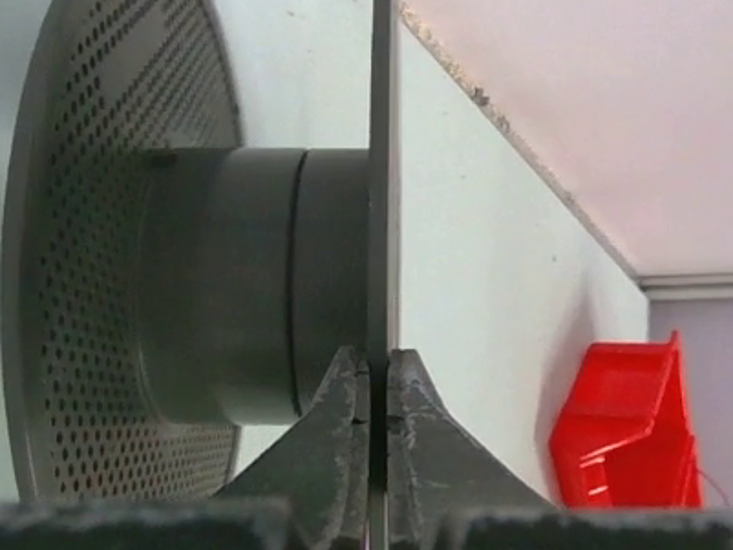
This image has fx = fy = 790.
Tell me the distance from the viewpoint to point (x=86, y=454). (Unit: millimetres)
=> 171
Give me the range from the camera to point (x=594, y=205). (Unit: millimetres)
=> 777
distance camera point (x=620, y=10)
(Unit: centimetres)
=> 46.7
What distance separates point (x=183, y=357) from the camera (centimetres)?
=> 19.9
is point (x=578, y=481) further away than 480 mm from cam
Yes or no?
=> Yes
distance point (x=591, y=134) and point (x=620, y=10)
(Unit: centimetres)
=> 17.0
